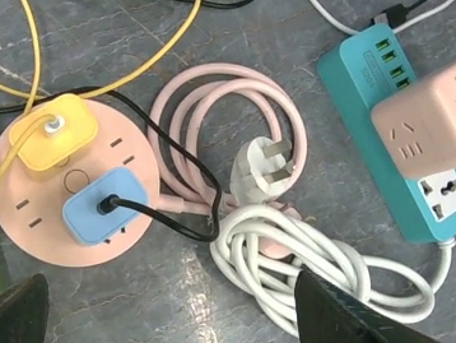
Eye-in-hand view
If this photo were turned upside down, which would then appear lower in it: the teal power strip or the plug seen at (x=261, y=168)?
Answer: the teal power strip
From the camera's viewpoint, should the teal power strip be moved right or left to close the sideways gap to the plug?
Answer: left
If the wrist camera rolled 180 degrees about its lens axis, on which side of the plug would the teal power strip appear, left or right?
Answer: left
